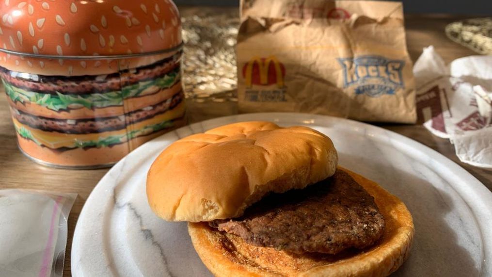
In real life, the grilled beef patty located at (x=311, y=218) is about 3 inches long.
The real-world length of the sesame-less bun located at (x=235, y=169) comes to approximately 4 inches.
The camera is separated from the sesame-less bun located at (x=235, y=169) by 11 inches.
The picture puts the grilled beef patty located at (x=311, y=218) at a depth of 11 inches.
